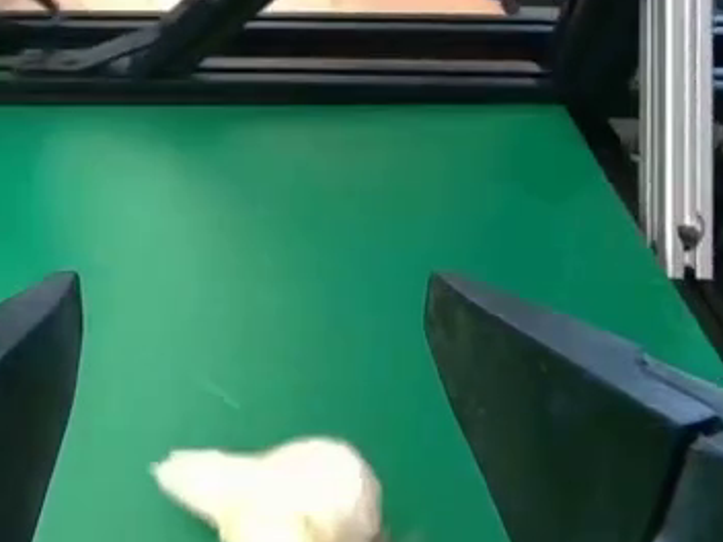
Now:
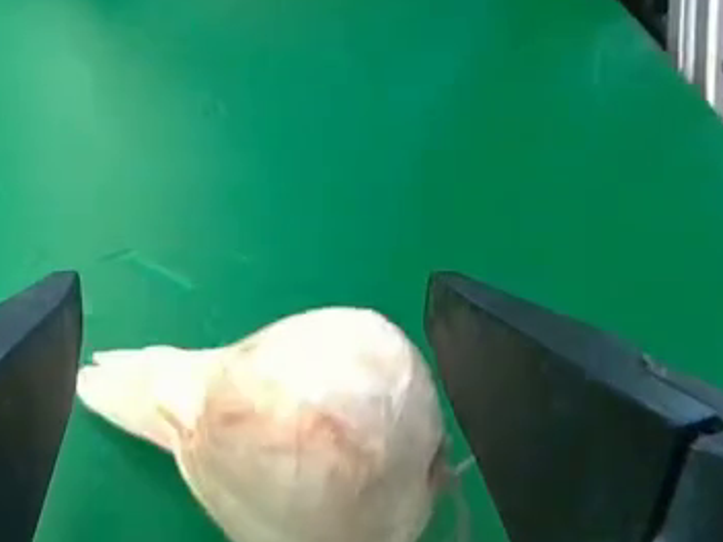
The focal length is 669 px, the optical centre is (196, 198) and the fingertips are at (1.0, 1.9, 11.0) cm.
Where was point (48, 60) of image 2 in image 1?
[143, 205]
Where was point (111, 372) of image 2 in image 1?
[178, 470]
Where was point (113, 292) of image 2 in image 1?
[182, 406]
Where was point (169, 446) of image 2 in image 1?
[213, 528]
